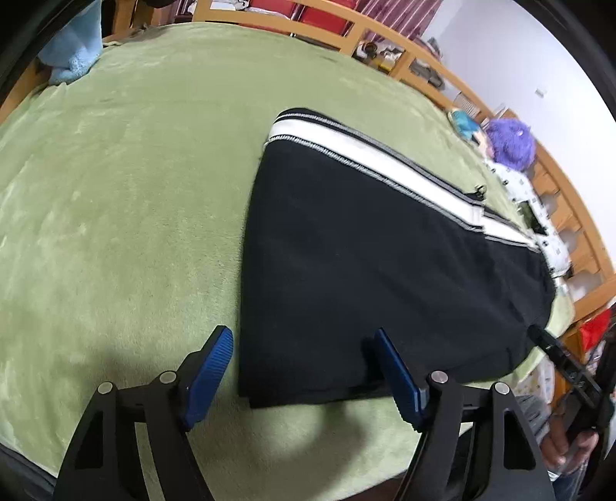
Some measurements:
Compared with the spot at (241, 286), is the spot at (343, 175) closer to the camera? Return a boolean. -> false
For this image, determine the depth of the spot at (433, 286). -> 17.8 cm
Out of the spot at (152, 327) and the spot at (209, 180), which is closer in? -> the spot at (152, 327)
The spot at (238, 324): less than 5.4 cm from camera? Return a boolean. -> false
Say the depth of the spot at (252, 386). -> 10.7 cm
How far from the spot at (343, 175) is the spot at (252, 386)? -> 17.6 cm
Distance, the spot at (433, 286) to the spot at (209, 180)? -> 20.2 cm
